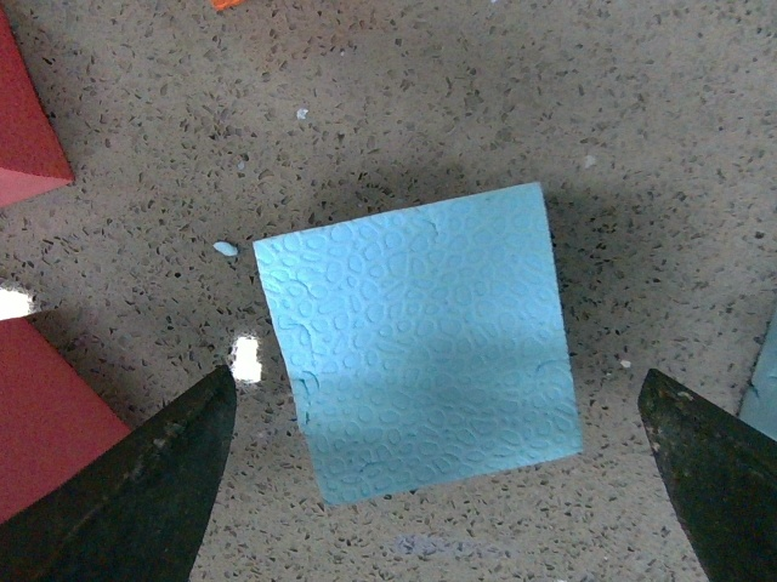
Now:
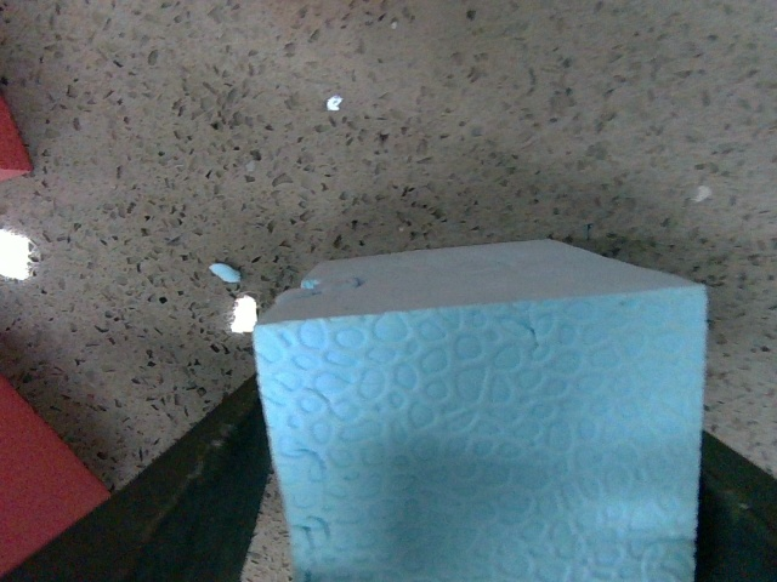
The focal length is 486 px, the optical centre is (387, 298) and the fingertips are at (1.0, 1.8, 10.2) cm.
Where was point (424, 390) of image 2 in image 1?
[369, 272]
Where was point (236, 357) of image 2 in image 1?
[237, 316]
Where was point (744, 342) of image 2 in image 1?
[639, 276]
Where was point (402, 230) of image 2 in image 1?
[361, 206]
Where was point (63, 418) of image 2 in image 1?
[100, 379]
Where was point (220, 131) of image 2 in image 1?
[217, 141]
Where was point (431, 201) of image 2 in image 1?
[381, 182]
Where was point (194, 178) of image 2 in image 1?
[199, 178]
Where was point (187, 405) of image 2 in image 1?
[200, 360]
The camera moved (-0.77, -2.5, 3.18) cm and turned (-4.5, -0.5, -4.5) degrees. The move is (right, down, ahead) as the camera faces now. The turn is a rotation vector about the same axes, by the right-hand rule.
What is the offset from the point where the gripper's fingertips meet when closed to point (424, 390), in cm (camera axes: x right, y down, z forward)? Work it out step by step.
Same point in image 1: (369, 272)
Lens distortion: small
Corrected for the turn = (369, 272) rotated by (4.5, 0.5, 4.5) degrees = (377, 232)
Disparity in y = 232 - 390 = -158 px
Pixels from centre = 232 - 298 = -66 px
Depth = (focal length · move down - pixels from centre · move ahead) / disparity = (486 · (-2.5) - (-66) · 3.18) / (-158) = (-1215 - (-209.88)) / (-158) = -1005.12 / (-158) = 6.4 cm
Right of the camera = (x - centre x) · depth / focal length = (424 - 387) · 6.4 / 486 = 0.5 cm
Down from the camera = (y - centre y) · depth / focal length = (390 - 298) · 6.4 / 486 = 1.2 cm
From the fingertips = (right, down, depth) - fingertips = (0.5, 1.2, 6.4) - (1.0, 1.8, 10.2) = (-0.5, -0.6, -3.8) cm
Between the fingers? no
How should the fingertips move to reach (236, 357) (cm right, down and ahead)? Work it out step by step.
Same point in image 1: (237, 316)
Lens distortion: small
Corrected for the turn = (237, 316) rotated by (4.5, 0.5, 4.5) degrees = (242, 266)
Disparity in y = 266 - 357 = -91 px
Pixels from centre = 266 - 298 = -32 px
Depth = (focal length · move down - pixels from centre · move ahead) / disparity = (486 · (-2.5) - (-32) · 3.18) / (-91) = (-1215 - (-101.76)) / (-91) = -1113.24 / (-91) = 12.2 cm
Right of the camera = (x - centre x) · depth / focal length = (236 - 387) · 12.2 / 486 = -3.8 cm
Down from the camera = (y - centre y) · depth / focal length = (357 - 298) · 12.2 / 486 = 1.5 cm
From the fingertips = (right, down, depth) - fingertips = (-3.8, 1.5, 12.2) - (1.0, 1.8, 10.2) = (-4.8, -0.3, 2.0) cm
Between the fingers? no
